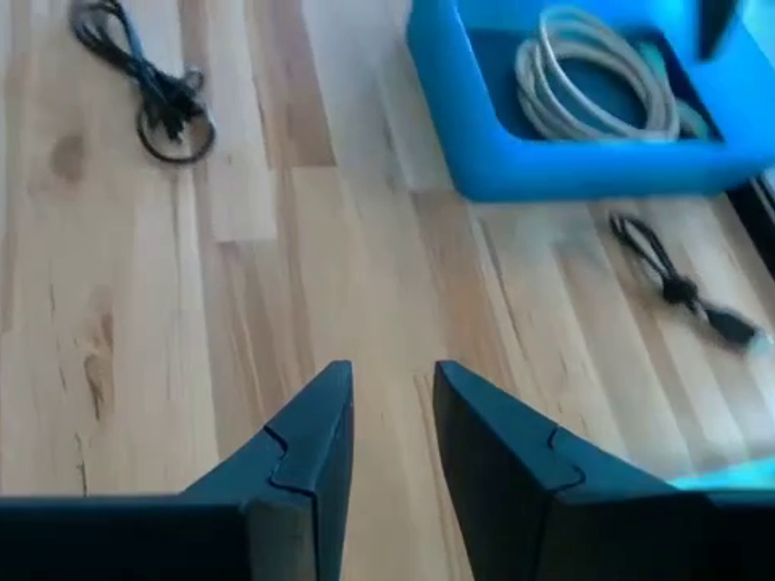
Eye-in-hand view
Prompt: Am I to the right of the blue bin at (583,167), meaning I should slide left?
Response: nope

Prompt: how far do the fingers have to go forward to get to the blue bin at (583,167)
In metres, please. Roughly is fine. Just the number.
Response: 0.23

